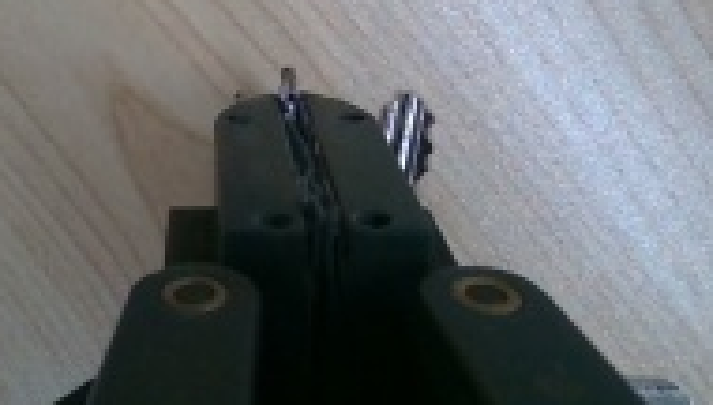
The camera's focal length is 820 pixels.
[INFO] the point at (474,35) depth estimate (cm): 12.1
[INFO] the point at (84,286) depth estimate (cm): 12.0
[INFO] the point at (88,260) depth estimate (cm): 11.9
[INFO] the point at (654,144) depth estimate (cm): 12.8
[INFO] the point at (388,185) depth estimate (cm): 8.6
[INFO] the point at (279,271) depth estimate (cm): 8.2
